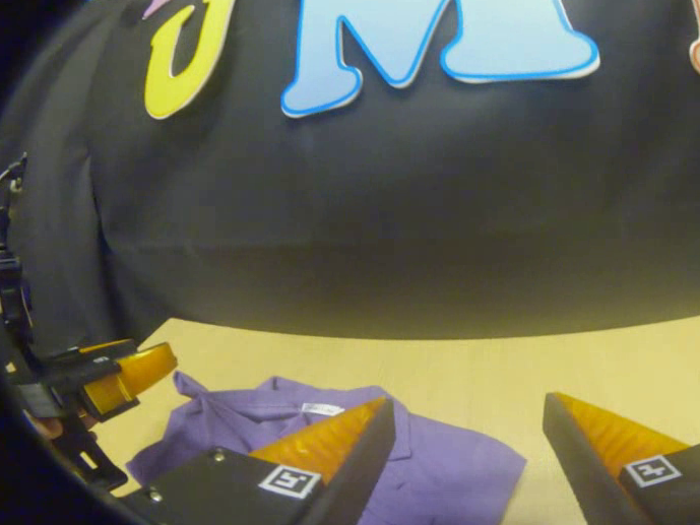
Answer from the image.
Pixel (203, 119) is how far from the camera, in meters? 0.421 meters
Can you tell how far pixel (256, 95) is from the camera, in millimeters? 365 millimeters
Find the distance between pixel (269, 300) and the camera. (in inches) 19.5 inches
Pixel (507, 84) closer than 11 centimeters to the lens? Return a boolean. false
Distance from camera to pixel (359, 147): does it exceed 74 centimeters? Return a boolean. false
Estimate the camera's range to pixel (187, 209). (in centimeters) 50.5 centimeters
